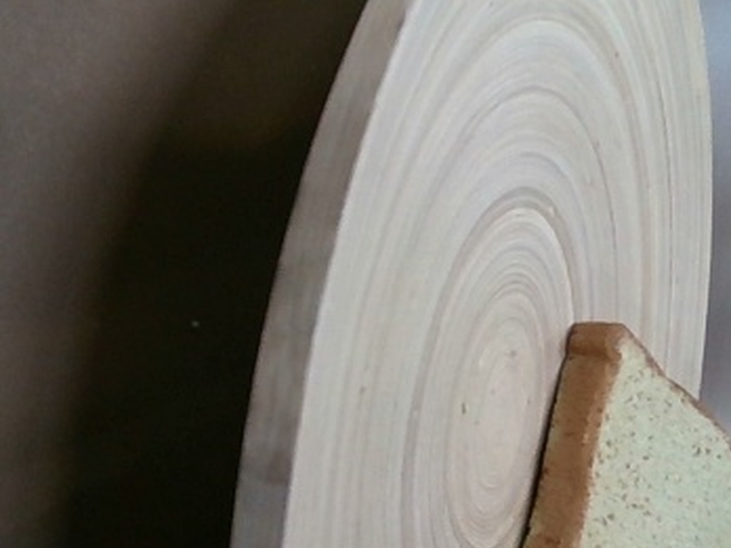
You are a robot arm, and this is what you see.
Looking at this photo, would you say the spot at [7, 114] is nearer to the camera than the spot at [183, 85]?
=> yep
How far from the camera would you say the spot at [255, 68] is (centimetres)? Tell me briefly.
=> Looks like 14.5 cm.
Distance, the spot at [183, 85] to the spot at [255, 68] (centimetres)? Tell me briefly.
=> Estimated: 1.9 cm.
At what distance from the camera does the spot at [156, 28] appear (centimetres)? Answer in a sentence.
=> I'd estimate 12.4 cm.
